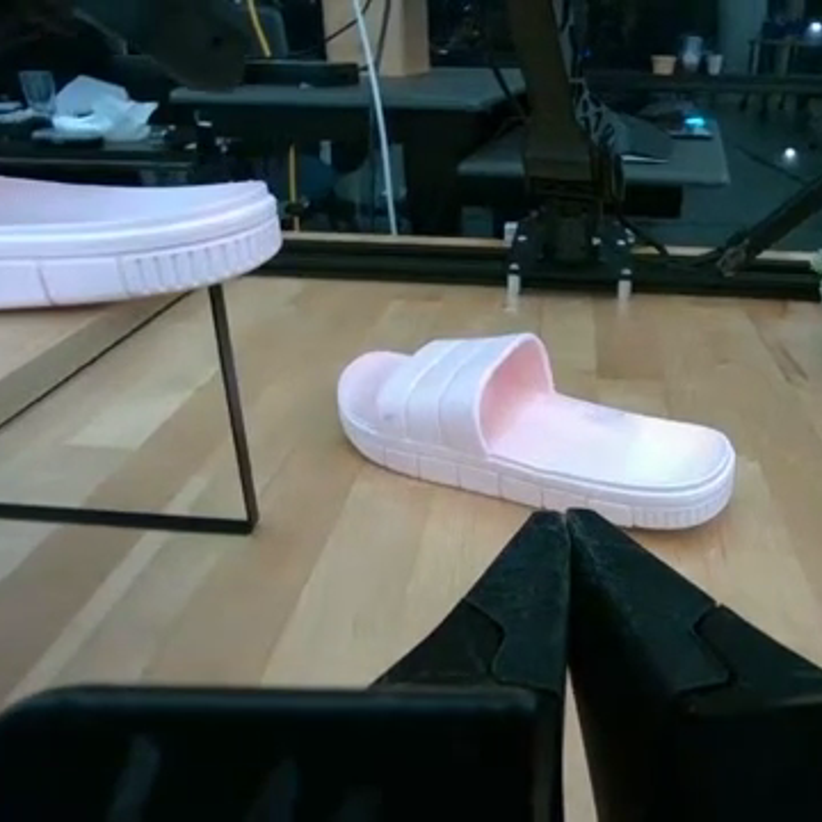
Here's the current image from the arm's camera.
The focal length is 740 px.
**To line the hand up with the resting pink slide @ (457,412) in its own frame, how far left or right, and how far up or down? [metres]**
The gripper should go 0.026 metres left and 0.077 metres down.

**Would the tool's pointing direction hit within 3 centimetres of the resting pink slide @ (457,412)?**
No.

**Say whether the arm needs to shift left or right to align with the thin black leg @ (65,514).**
Confirmed: left.

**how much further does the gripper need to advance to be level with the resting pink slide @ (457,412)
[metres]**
That'd be 0.277 metres.

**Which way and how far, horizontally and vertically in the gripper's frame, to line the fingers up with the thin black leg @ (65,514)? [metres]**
To line the gripper up with the thin black leg @ (65,514) in its own frame, it should move 0.231 metres left and 0.123 metres down.

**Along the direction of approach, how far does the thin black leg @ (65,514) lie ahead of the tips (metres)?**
I'd say 0.246 metres.

